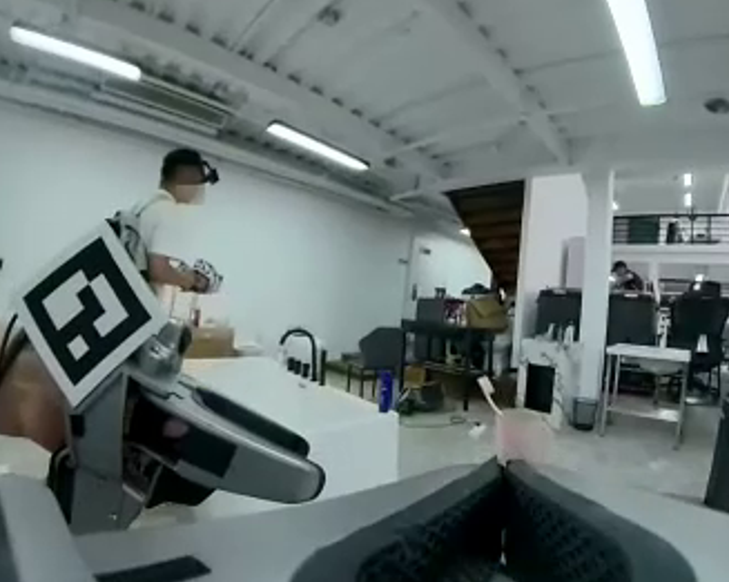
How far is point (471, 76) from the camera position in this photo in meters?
2.614

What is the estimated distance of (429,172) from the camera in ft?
15.092

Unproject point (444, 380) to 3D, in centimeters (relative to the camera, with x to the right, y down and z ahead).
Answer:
(100.8, 119.1, 433.7)

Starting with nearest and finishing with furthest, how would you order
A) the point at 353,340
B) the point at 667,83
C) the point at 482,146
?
the point at 667,83, the point at 482,146, the point at 353,340

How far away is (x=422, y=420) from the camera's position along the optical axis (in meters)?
3.224

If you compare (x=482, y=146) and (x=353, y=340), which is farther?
(x=353, y=340)

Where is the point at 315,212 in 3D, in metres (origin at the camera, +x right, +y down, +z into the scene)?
(-0.819, -1.247, 5.701)

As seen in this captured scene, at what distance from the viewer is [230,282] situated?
5055 millimetres

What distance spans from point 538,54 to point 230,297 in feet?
15.530

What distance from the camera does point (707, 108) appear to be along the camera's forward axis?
1.335 metres

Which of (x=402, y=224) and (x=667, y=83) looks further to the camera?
(x=402, y=224)

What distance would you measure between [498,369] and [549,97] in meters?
3.154

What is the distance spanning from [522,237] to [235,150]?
3904 mm

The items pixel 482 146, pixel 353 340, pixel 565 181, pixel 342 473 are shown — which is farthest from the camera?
pixel 353 340

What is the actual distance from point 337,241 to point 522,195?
314.7cm

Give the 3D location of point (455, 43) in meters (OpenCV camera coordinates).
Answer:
(0.502, -1.741, 2.022)

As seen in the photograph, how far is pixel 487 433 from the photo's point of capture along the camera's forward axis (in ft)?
9.194

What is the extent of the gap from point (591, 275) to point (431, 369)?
2.376 metres

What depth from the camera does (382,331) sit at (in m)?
3.594

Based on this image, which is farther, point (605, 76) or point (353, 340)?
point (353, 340)

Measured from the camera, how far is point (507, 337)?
4113 millimetres

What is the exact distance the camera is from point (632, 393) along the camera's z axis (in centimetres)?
268.3

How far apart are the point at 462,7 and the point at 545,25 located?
596mm
